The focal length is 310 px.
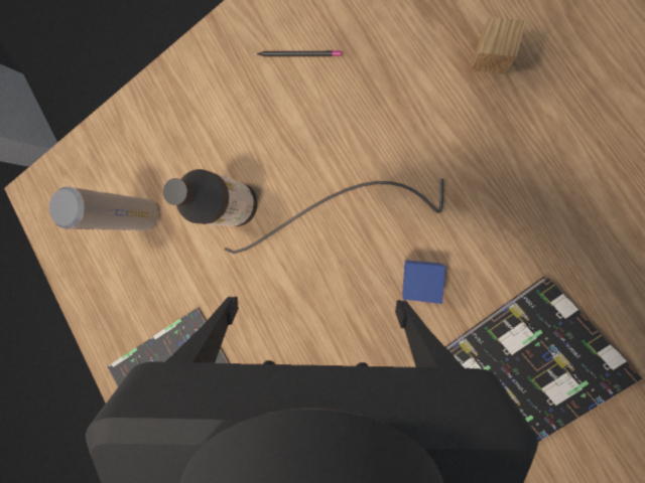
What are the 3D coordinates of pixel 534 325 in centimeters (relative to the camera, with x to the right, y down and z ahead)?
(25.7, 10.2, 38.0)

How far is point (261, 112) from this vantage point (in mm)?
470

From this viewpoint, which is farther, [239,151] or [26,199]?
[26,199]

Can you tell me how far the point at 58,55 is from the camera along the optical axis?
1477 mm

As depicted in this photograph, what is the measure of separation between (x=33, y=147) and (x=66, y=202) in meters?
1.409

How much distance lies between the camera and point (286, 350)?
0.467 metres

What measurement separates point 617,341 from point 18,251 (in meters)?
2.194

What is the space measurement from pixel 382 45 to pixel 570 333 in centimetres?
43.6

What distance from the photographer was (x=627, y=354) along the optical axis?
37.2 centimetres

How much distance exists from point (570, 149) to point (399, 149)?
0.202m

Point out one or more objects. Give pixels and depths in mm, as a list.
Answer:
- pen (301,53): 448 mm
- bottle (212,198): 371 mm
- block (498,45): 361 mm
- cube (423,281): 378 mm
- can (101,210): 409 mm
- book (545,357): 378 mm

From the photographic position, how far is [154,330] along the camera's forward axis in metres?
0.518

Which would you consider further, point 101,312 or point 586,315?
point 101,312

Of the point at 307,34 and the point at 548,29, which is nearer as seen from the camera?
the point at 548,29

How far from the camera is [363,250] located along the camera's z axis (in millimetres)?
440

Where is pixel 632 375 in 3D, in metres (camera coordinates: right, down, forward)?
(0.354, 0.154, 0.359)

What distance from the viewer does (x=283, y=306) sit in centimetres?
46.7

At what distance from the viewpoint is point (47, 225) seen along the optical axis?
566 mm
